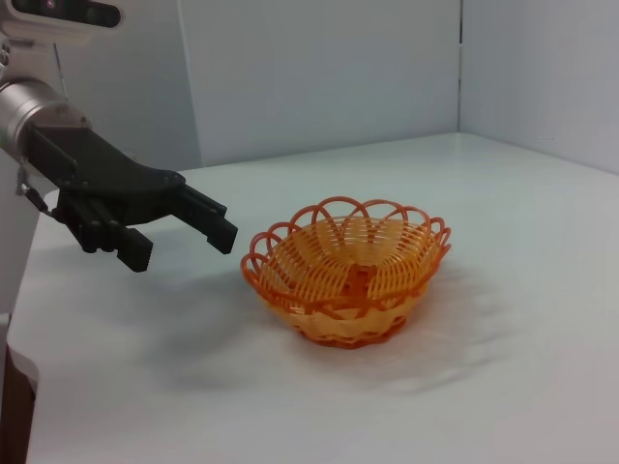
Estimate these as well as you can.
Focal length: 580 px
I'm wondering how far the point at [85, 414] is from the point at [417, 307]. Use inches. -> roughly 8 in
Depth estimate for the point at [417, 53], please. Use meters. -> 0.84 m, roughly.
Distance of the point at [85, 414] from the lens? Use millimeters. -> About 303 mm.
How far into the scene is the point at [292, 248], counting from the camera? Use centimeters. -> That's 40 cm.
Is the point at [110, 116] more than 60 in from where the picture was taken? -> No
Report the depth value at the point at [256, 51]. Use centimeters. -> 77 cm, roughly.
